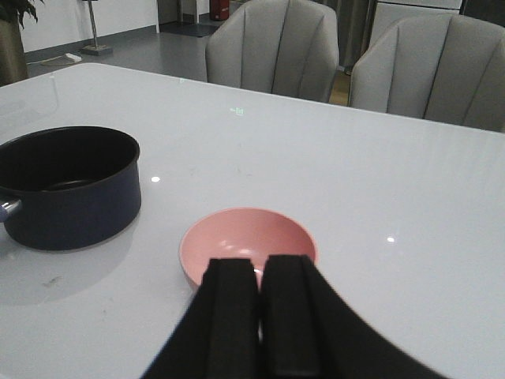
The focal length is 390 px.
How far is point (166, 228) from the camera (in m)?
0.490
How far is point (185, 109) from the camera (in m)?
0.850
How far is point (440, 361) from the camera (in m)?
0.346
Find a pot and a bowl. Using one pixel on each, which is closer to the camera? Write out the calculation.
Pot: at (71, 177), depth: about 55.8 cm
Bowl: at (253, 233), depth: about 44.1 cm
Comparison: 44.1 < 55.8
Closer: bowl
